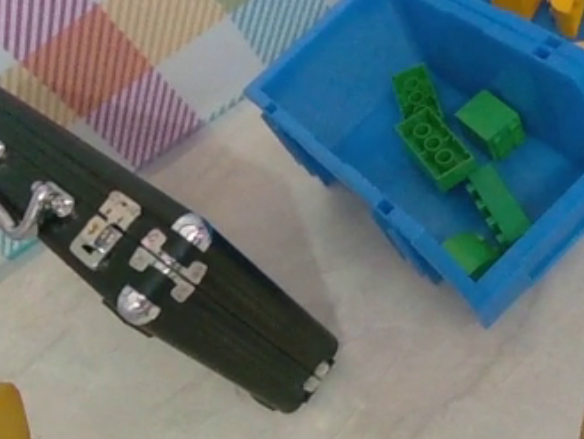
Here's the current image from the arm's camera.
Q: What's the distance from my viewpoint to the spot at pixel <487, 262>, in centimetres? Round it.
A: I'd say 48 centimetres.
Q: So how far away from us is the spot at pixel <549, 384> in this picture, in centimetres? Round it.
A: 46 centimetres or so.
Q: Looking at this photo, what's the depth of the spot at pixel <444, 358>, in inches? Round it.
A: 19 inches.
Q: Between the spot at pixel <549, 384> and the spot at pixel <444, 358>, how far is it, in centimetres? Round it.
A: Looks like 7 centimetres.
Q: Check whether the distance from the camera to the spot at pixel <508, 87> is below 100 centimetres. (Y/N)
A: Y
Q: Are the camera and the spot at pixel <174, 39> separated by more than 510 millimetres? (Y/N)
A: Y
